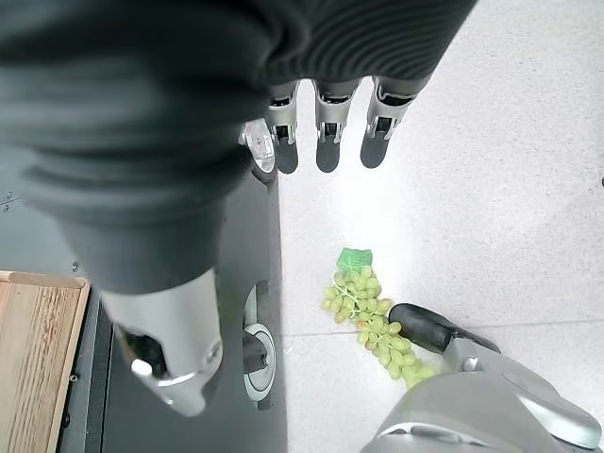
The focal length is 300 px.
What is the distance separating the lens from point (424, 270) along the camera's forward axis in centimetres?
56.4

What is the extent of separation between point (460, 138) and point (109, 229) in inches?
27.08

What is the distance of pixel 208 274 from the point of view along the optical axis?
0.231ft

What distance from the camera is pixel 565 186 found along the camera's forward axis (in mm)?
520

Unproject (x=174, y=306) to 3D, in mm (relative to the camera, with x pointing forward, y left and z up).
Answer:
(68, 26, -15)

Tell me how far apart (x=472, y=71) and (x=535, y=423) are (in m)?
0.676

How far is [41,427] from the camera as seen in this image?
252 mm

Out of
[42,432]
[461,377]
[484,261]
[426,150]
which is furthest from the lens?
[426,150]

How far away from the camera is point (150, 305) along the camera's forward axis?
66 mm

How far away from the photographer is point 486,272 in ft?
1.741

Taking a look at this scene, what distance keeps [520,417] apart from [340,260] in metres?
0.430

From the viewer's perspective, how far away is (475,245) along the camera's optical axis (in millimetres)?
546

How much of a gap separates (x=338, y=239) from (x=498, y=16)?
57.3cm

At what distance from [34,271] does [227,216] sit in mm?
267

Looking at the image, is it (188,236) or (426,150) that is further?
(426,150)

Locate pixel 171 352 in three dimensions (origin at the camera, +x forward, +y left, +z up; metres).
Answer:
(0.075, 0.029, -0.028)

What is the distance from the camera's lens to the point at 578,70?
55.1 cm

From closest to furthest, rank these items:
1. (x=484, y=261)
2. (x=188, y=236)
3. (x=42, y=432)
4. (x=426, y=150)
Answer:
(x=188, y=236)
(x=42, y=432)
(x=484, y=261)
(x=426, y=150)

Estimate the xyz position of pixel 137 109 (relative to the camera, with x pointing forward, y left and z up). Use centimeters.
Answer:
(4.5, 2.3, 2.0)

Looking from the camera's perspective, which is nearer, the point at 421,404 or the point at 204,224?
the point at 204,224

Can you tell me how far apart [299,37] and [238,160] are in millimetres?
29

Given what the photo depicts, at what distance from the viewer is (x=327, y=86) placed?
13.3cm

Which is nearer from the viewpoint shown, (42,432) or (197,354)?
(197,354)
